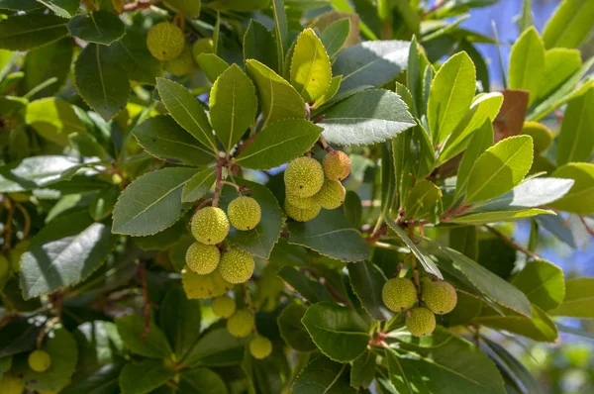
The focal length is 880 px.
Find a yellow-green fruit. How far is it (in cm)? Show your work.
Pixel: (304, 177)
Opposite edges: (289, 193), (317, 160)
Size in the image = √((317 − 289)² + (193 − 160)²) = 43 px
True size ≈ 2.1 cm
Distance from the camera = focal length × true size / size in the image = 880 × 2.1 / 43 = 43.0 cm
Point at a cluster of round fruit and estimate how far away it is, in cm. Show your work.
Pixel: (217, 234)
Opposite edges: (208, 273), (238, 197)
Size in the image = √((238 − 208)² + (273 − 197)²) = 82 px
True size ≈ 4.0 cm
Distance from the camera = focal length × true size / size in the image = 880 × 4.0 / 82 = 42.9 cm
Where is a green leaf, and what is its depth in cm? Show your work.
Pixel: (64, 253)
Opposite edges: (21, 285), (104, 225)
Size in the image = √((104 − 21)² + (285 − 225)²) = 102 px
True size ≈ 6.1 cm
Distance from the camera = focal length × true size / size in the image = 880 × 6.1 / 102 = 52.6 cm
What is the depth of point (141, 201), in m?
0.428
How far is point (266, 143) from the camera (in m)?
0.443
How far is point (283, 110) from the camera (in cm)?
44.4
